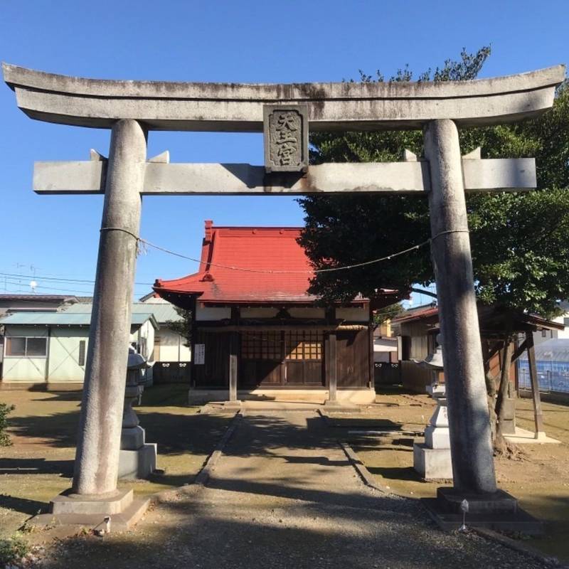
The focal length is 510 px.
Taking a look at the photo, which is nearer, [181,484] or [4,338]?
[181,484]

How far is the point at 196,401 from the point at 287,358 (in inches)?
144

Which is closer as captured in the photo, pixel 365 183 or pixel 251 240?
pixel 365 183

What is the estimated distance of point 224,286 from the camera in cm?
1869

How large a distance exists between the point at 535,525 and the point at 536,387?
708 cm

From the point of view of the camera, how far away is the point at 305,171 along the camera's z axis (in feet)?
21.2

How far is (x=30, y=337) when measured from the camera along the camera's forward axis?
85.0 feet

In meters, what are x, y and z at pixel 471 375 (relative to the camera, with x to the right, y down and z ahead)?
(2.14, 1.04, 5.86)

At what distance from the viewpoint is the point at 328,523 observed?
5.62 meters

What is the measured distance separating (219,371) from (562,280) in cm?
1312

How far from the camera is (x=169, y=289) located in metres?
17.7

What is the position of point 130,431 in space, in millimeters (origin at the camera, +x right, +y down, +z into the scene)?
(-2420, 2309, 8086)

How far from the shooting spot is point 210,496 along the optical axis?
22.2ft

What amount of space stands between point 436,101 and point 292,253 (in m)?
15.5

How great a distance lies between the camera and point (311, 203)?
10148 millimetres

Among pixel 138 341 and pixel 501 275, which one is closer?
pixel 501 275

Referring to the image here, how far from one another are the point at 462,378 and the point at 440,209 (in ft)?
6.72

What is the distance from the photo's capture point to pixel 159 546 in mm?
4887

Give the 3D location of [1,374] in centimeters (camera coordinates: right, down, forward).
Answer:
(-1425, 453, 2592)

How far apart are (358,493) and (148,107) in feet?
19.0

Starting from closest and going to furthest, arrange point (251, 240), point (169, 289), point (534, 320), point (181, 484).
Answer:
point (181, 484)
point (534, 320)
point (169, 289)
point (251, 240)

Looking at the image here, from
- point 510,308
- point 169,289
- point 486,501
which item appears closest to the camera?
point 486,501

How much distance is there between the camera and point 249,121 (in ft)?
21.4
